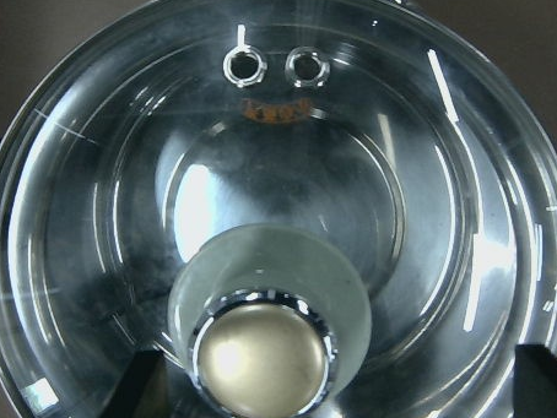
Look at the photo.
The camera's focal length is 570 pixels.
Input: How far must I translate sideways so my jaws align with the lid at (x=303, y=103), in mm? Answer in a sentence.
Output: Seen from the wrist camera, the lid at (x=303, y=103) is offset from the fingertips by 7 millimetres left.
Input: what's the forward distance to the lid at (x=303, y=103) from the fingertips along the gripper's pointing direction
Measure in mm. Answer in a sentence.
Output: Measured along the approach axis, the fingertips are short of the lid at (x=303, y=103) by 137 millimetres.
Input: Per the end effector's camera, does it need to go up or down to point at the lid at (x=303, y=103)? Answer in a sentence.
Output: In the wrist camera frame, the gripper points at the lid at (x=303, y=103) by going up.
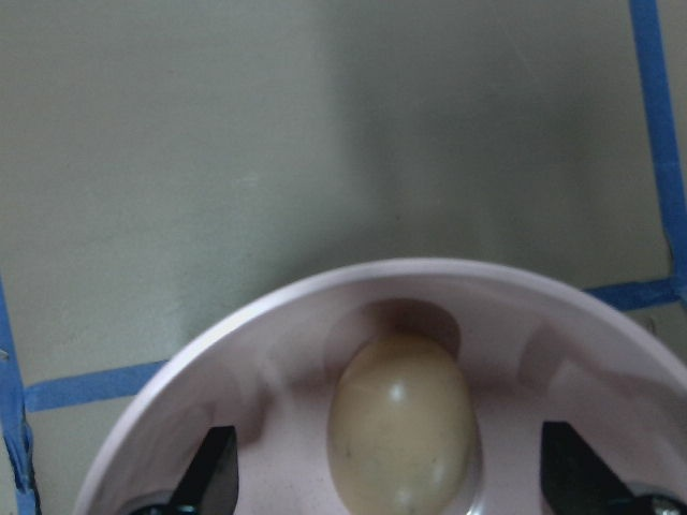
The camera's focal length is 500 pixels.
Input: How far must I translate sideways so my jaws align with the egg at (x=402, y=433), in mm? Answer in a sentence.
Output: Seen from the wrist camera, the egg at (x=402, y=433) is offset from the fingertips by 3 millimetres right.
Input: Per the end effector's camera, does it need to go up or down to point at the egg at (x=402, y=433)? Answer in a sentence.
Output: In the wrist camera frame, the gripper points at the egg at (x=402, y=433) by going up.
